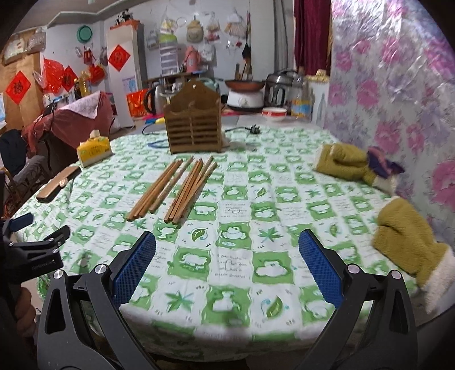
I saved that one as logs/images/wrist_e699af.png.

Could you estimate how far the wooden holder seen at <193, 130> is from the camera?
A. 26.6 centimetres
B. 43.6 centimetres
B. 43.6 centimetres
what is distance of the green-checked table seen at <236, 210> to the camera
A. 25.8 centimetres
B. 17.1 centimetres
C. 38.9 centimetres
A. 25.8 centimetres
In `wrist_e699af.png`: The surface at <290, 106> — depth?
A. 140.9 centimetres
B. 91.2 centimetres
B. 91.2 centimetres
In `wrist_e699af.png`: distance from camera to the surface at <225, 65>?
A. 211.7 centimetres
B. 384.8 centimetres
A. 211.7 centimetres
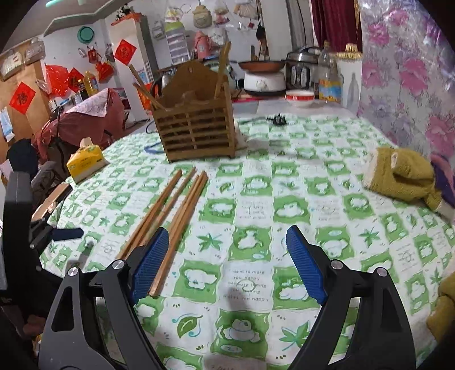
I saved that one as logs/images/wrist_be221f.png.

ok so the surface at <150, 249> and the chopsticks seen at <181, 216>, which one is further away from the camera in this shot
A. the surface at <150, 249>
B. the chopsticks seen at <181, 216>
B. the chopsticks seen at <181, 216>
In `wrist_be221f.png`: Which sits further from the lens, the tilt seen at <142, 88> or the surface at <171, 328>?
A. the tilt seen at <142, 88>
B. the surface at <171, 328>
A. the tilt seen at <142, 88>
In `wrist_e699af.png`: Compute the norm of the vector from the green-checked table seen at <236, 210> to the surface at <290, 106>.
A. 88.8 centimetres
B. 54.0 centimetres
A. 88.8 centimetres
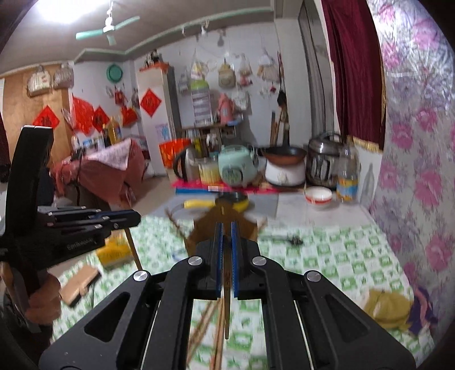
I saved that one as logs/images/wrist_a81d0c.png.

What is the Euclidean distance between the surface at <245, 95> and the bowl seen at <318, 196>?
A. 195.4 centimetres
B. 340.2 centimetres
A. 195.4 centimetres
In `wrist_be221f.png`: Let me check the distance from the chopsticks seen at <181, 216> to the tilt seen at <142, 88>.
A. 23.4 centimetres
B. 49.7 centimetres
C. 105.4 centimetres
A. 23.4 centimetres
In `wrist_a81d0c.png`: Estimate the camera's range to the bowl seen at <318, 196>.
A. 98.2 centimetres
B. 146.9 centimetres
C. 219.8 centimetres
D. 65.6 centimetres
D. 65.6 centimetres
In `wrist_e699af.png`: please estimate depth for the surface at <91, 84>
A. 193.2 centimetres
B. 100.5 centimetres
A. 193.2 centimetres
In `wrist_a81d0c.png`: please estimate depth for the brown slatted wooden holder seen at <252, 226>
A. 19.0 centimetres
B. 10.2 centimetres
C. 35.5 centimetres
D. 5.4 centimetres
C. 35.5 centimetres
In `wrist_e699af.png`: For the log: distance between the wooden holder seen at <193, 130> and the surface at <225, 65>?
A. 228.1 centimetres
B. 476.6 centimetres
A. 228.1 centimetres
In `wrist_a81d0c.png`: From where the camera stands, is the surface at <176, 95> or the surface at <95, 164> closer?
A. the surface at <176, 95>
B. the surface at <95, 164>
B. the surface at <95, 164>
